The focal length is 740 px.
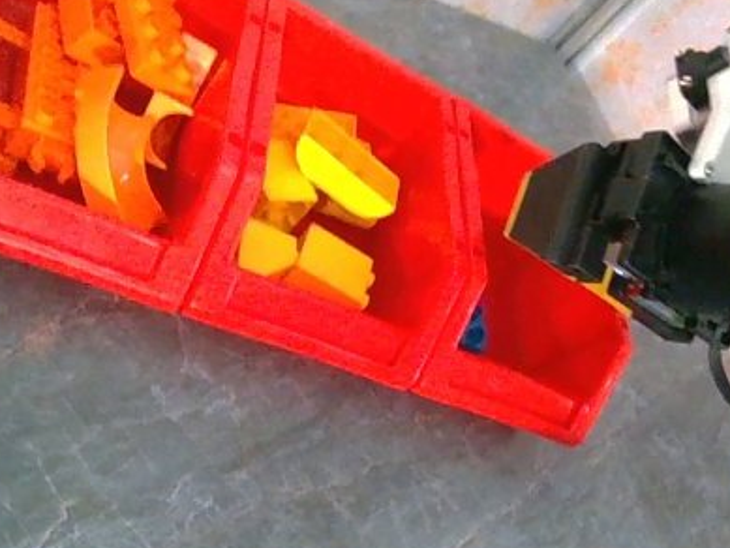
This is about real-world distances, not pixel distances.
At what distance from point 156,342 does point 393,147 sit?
200 mm

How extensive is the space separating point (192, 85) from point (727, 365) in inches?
21.01

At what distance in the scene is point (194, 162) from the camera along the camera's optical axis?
0.350 m

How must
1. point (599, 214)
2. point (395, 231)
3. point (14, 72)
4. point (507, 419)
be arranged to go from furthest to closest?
point (395, 231), point (507, 419), point (14, 72), point (599, 214)

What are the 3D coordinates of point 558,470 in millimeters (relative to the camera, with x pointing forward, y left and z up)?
(440, -119, -121)

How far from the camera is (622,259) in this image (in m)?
0.301

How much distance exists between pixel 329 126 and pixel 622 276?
0.179 metres

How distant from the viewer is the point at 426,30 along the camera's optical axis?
655 millimetres

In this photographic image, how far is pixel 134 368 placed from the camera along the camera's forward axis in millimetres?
324

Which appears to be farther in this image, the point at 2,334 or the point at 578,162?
the point at 578,162

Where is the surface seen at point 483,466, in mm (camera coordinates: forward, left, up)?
(407, -67, -109)

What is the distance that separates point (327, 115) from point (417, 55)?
0.214 metres

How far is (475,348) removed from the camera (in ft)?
1.440

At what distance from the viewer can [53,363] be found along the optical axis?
1.006 feet

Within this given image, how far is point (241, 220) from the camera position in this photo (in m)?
0.317

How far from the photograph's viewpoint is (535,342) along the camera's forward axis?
464mm

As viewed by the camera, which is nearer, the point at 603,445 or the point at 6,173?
the point at 6,173

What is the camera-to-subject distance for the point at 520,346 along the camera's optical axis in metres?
0.470

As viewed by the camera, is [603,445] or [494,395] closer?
[494,395]

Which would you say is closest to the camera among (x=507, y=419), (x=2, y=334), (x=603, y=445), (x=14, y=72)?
(x=2, y=334)

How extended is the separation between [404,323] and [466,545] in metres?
0.119

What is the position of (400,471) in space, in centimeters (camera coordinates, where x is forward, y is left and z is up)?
(37.3, -1.8, -10.2)

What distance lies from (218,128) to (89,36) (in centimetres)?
7.3
